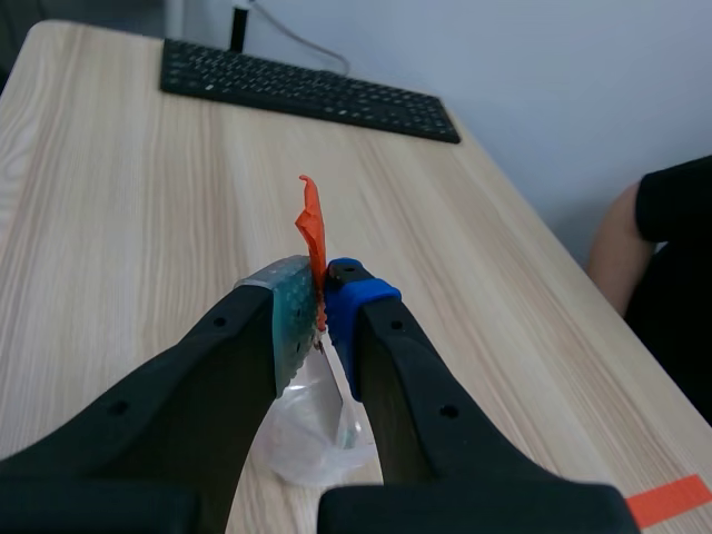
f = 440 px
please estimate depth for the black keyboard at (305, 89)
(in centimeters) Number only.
58.4
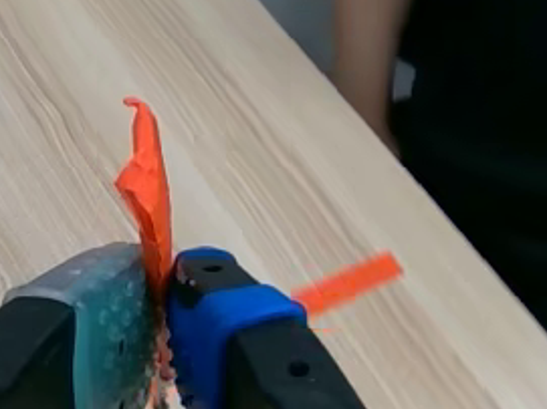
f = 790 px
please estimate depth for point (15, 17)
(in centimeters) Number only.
61.7
